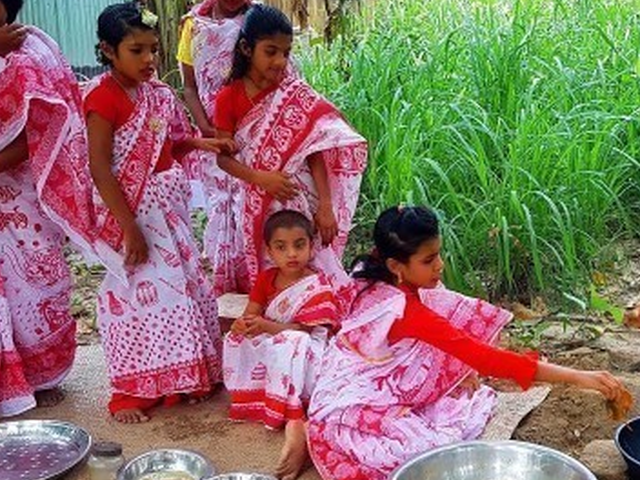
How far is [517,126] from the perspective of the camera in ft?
15.4

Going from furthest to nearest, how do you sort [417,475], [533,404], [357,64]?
[357,64] > [533,404] > [417,475]

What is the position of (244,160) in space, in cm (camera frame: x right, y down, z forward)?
(-30, -32, 373)

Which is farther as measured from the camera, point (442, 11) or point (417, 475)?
point (442, 11)

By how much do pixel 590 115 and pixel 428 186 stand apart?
3.03 feet

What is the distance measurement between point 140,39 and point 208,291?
42.5 inches

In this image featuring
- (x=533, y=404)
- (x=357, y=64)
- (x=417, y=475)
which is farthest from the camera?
(x=357, y=64)

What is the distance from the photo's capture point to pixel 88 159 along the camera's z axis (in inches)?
141

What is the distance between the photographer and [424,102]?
492cm

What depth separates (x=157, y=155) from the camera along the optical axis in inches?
142

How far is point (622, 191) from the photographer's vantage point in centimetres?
500

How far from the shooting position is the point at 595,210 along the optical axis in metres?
4.59

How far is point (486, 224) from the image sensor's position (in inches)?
174

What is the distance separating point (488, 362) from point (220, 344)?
1476 millimetres

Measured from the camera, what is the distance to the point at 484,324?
10.3 feet

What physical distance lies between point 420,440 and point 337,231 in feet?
3.59

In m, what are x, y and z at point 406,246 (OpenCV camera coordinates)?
(0.28, 0.02, 2.87)

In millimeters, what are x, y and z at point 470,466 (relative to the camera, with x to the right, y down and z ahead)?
(481, 727, 2875)

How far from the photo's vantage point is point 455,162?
4.69m

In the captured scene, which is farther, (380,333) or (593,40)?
(593,40)

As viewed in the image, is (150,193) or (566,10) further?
(566,10)

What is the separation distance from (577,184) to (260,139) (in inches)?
69.6

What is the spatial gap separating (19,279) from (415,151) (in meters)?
2.05
